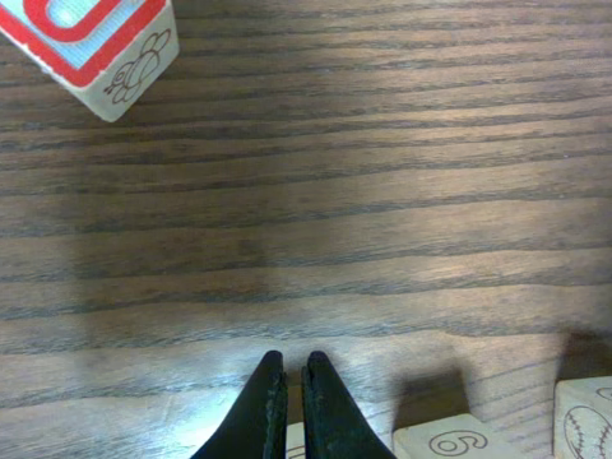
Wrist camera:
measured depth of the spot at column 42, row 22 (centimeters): 8.1
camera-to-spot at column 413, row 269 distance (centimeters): 13.6
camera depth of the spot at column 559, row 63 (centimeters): 14.7
